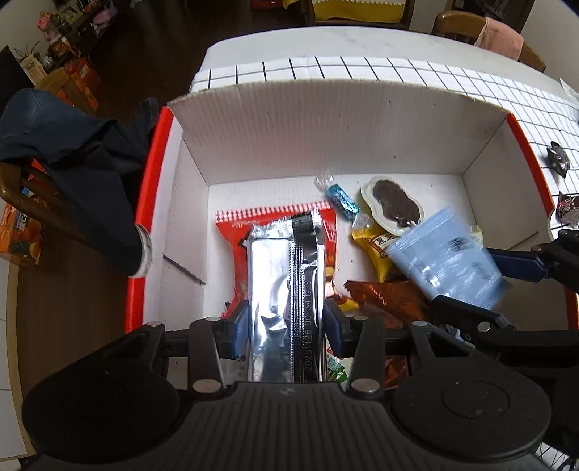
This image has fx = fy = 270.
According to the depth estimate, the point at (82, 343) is 906 millimetres from the camera.
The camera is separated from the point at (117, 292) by 976 millimetres.
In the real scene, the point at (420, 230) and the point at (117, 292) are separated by 1155 millimetres, point to point.
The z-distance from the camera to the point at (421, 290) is 165 millimetres.
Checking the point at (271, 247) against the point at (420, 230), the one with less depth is the point at (271, 247).
